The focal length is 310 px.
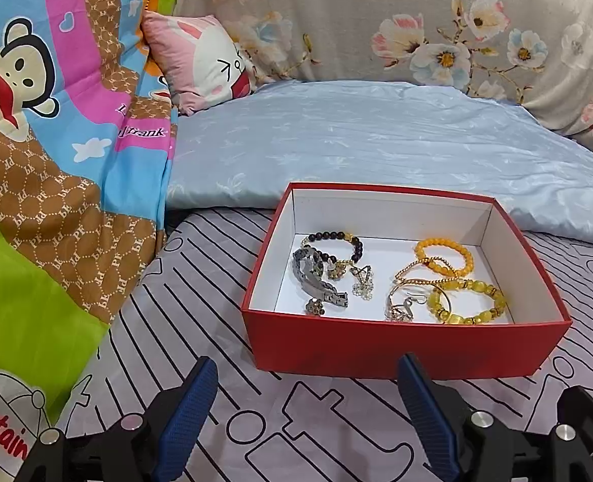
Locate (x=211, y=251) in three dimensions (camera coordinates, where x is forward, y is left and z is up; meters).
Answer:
(0.332, 0.092, -0.011)

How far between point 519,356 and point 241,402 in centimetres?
20.1

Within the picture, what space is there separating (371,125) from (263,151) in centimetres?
26.3

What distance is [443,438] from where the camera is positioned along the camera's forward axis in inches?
2.34

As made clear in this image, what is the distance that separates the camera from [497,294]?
0.827ft

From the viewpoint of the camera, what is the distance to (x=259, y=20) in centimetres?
86.9

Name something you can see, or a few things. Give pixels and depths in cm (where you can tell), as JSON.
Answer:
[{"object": "gold chain", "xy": [412, 265]}, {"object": "striped bed sheet", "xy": [356, 478], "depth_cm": 14.3}, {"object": "red cardboard box", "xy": [407, 346]}, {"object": "metal watch", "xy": [318, 283], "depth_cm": 27.8}]

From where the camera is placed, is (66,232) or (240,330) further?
(66,232)

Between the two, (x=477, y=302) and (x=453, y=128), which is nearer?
(x=477, y=302)

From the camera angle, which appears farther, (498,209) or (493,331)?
(498,209)

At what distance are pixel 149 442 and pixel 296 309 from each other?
207 mm

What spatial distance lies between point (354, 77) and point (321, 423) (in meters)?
1.092

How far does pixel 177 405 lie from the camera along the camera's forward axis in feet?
0.240

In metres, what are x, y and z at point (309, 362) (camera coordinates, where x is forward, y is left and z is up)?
(0.197, -0.008, -0.081)

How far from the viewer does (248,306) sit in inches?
7.46

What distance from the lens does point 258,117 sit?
66.3 centimetres

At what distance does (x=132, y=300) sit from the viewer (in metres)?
0.275

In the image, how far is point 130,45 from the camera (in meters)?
0.567
